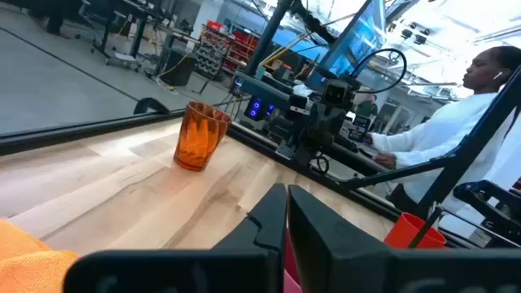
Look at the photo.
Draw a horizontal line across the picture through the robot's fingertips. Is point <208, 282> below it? Yes.
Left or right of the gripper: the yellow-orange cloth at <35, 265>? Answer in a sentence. With respect to the fingers, the yellow-orange cloth at <35, 265> is located on the left.
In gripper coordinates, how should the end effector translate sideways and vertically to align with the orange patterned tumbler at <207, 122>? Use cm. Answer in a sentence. To center the orange patterned tumbler at <207, 122> on the tool axis, the gripper moves 11.2 centimeters left and 6.1 centimeters down.
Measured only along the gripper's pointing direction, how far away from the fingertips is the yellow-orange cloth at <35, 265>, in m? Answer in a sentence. Looking down the gripper's axis, the fingertips are behind the yellow-orange cloth at <35, 265> by 0.062 meters.
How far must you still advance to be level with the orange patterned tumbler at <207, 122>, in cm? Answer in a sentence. Along the gripper's pointing direction, the orange patterned tumbler at <207, 122> lies ahead of the fingertips by 36.9 centimeters.
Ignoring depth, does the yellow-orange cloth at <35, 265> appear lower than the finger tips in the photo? Yes.
